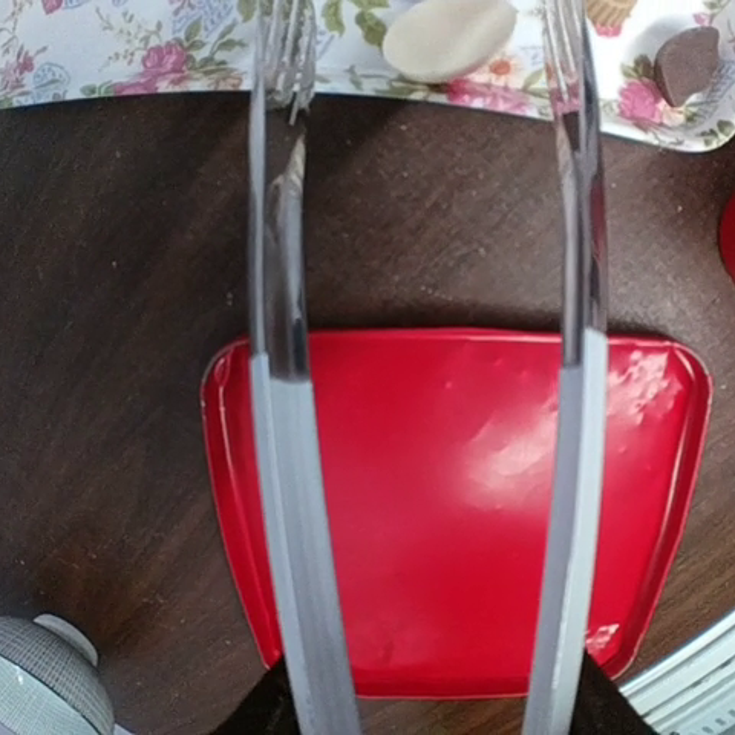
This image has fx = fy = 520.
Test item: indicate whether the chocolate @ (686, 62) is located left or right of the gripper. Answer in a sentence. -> To center on the chocolate @ (686, 62), the arm must translate right.
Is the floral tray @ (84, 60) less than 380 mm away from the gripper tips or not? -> Yes
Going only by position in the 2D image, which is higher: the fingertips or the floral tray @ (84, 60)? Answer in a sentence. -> The floral tray @ (84, 60) is higher in the 2D image.
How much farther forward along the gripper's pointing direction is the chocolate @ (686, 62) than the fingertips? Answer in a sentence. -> The forward distance from the fingertips along the gripper's axis to the chocolate @ (686, 62) is 9.6 cm.
